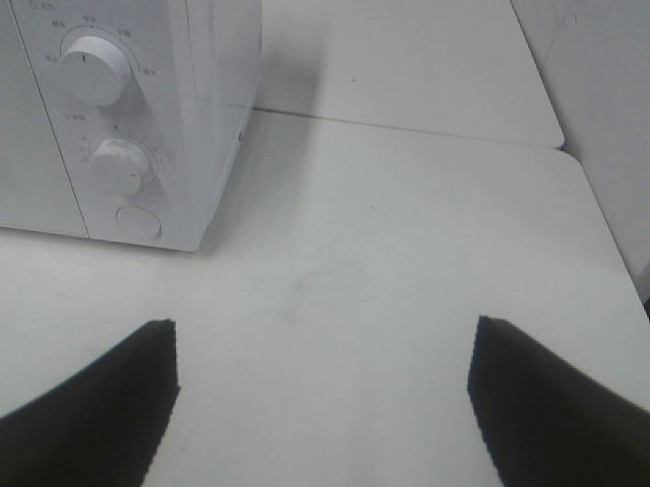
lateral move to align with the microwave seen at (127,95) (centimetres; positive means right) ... -12.1
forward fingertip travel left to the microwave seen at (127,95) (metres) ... 0.234
